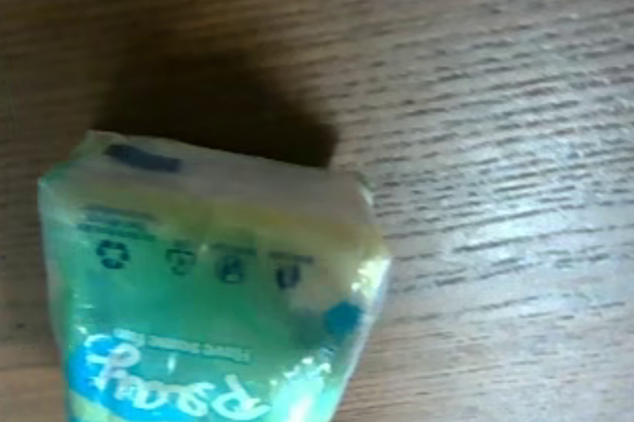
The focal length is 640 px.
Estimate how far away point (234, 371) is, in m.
0.097
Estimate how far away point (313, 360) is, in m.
0.097
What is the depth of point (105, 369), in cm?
9.8
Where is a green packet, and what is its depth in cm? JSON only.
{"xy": [220, 260], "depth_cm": 9.1}
